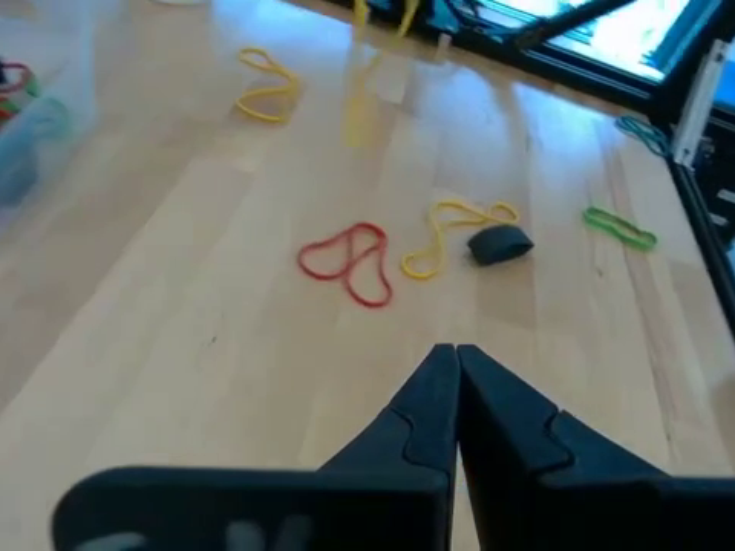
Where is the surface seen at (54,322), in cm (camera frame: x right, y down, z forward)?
(-17.0, 2.5, 27.6)

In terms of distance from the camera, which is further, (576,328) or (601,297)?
(601,297)

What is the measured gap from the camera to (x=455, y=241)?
0.396m

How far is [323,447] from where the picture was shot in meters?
0.265

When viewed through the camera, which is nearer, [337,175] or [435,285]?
[435,285]

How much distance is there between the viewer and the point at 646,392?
1.113 feet

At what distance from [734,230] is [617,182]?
1.212ft

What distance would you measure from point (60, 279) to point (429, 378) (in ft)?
0.922

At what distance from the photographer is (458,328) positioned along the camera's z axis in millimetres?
338

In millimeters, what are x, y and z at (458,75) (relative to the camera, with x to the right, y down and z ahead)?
(109, -238, 586)

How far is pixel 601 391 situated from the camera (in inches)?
13.03

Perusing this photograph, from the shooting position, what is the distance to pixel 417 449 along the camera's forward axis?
0.201ft

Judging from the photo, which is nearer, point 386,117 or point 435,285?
point 435,285

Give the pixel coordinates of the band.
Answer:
[291, 77]

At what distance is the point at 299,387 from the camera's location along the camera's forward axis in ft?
0.931

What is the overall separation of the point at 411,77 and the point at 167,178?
30.9cm

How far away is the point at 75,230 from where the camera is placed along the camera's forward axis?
0.318 meters
